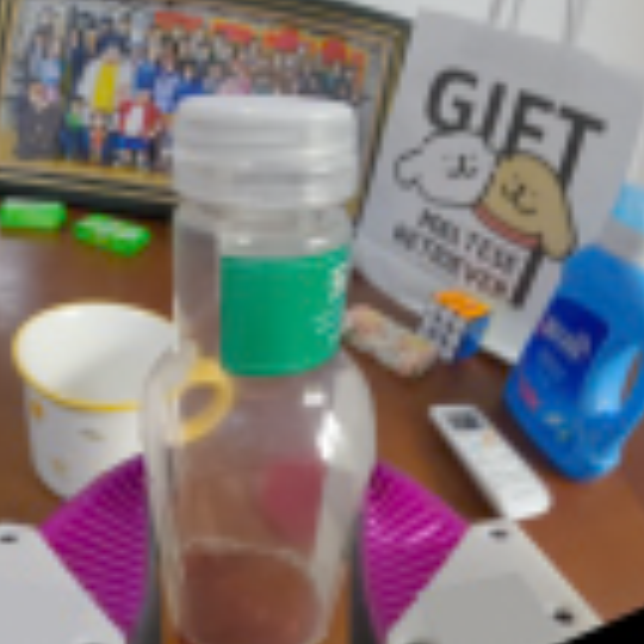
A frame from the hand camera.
Prompt: Is the point at 480,330 further away from the camera than the cream cup at 104,378? Yes or no?
Response: yes

Prompt: Looking at this photo, is the point at 20,521 or the point at 551,50 farther from where the picture was taken?
Response: The point at 551,50 is further.

Prompt: What is the depth value of the point at 390,181? Answer in inches.
Response: It's roughly 24.1in from the lens.

Prompt: Which would the camera see as farther away: the point at 229,402 or the point at 152,283?
Response: the point at 152,283

